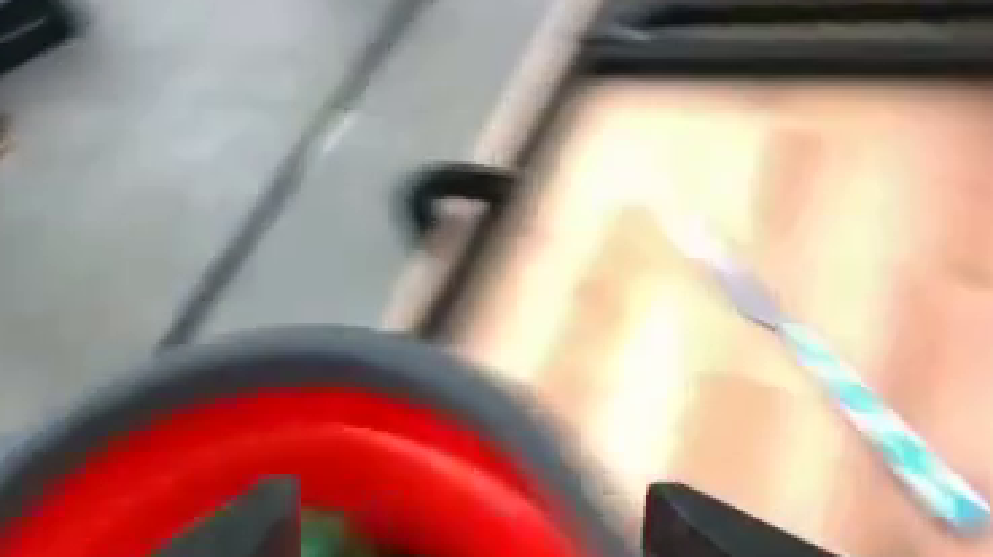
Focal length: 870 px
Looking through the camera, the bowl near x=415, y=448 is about 22.0 centimeters away.
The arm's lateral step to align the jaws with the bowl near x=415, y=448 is 0.5 centimeters left.
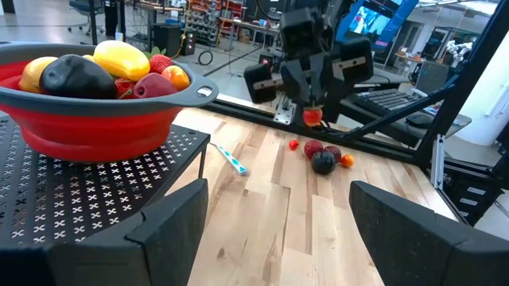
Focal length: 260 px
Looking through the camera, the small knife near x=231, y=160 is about 44.7 centimeters away.
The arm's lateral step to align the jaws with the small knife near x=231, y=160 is 5.5 centimeters left.
